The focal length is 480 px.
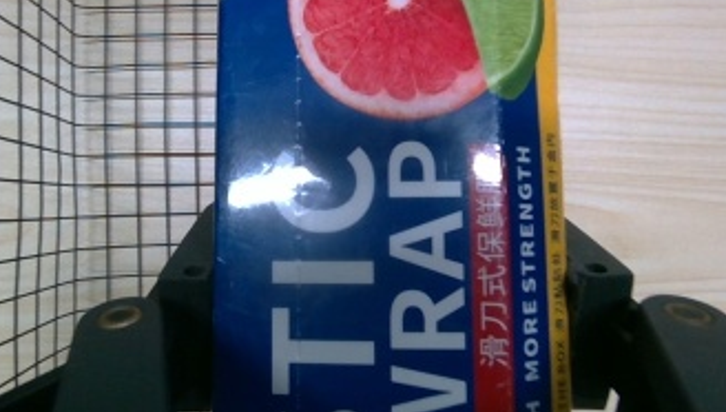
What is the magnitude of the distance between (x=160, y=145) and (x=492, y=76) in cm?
17.0

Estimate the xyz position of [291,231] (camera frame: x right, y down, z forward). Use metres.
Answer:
(-0.011, 0.004, 0.072)

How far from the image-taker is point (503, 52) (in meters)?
0.074

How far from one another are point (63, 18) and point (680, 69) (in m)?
0.283

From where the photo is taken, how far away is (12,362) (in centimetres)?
19.6

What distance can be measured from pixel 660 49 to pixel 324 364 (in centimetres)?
24.0

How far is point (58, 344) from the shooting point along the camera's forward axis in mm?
199

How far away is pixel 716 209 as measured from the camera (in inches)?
9.37

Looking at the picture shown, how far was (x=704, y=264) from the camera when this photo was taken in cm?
23.7

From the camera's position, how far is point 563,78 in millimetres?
228

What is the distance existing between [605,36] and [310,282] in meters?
0.219

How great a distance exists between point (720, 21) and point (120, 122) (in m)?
0.282

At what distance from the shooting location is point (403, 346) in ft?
0.230

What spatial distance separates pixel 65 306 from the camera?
0.653ft

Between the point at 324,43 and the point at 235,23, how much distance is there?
1.4 cm

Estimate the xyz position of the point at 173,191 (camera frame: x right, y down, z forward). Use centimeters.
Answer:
(-8.3, -0.6, 20.5)

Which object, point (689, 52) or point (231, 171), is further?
point (689, 52)

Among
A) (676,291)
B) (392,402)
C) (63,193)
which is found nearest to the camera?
(392,402)

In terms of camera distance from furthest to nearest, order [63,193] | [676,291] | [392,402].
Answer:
[676,291], [63,193], [392,402]

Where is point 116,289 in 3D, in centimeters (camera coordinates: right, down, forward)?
(-10.8, 3.6, 20.2)

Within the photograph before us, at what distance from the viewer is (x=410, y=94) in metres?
0.073

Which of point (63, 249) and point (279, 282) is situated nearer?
point (279, 282)

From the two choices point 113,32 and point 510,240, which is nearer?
point 510,240
